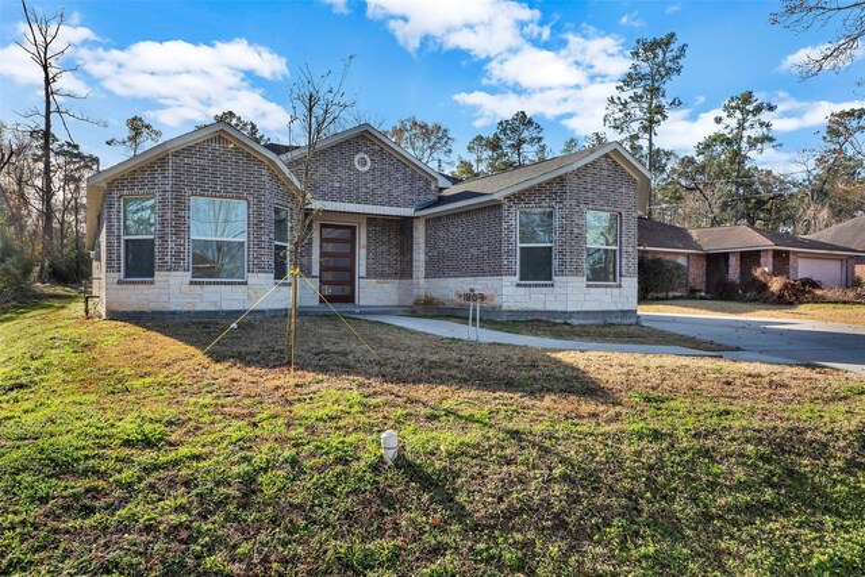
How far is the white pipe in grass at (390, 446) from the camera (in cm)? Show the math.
Edges: (389, 429), (389, 464)
Physical span ≈ 26.6 cm
Span in the image = 464 - 429 = 35 px
Focal length ≈ 510 px
Depth = focal length * physical span / span in the image = 510 * 26.6 / 35 = 387.6 cm
